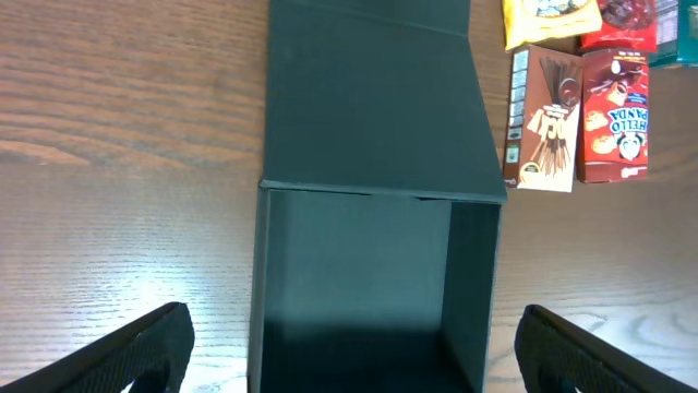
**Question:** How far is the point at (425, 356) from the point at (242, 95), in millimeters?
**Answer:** 322 millimeters

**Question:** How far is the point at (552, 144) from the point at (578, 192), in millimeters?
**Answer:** 94 millimeters

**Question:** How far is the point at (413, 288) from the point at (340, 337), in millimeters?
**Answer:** 90 millimeters

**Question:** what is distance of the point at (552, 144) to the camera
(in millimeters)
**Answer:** 374 millimeters

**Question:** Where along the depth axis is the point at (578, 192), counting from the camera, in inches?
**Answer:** 16.7 inches

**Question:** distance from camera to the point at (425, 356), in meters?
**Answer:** 0.380 meters

